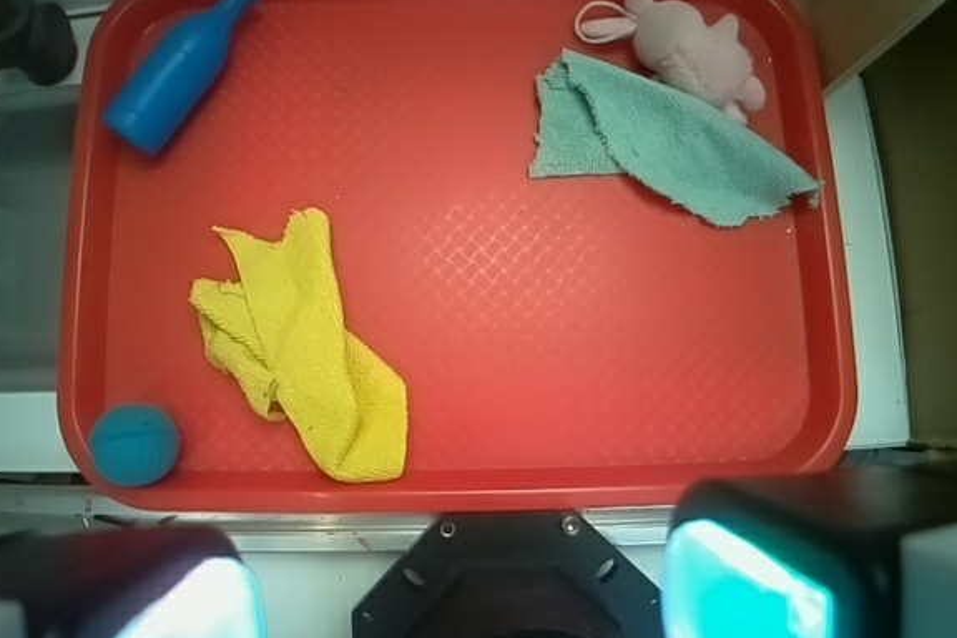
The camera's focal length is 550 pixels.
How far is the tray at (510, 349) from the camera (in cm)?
29.8
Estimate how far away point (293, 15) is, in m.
0.31
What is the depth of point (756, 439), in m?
0.29
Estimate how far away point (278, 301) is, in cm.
27.4
